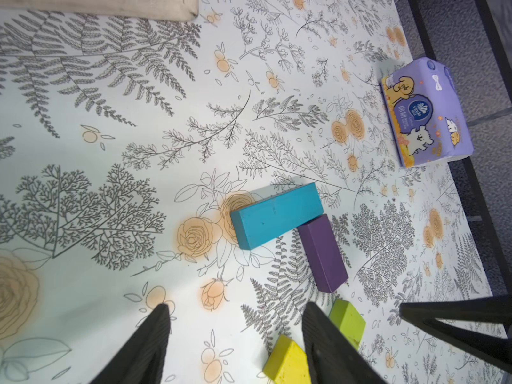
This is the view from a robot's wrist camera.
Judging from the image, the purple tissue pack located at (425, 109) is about one hundred thirty-four millimetres long.
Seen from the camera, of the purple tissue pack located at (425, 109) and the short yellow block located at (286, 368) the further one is the purple tissue pack.
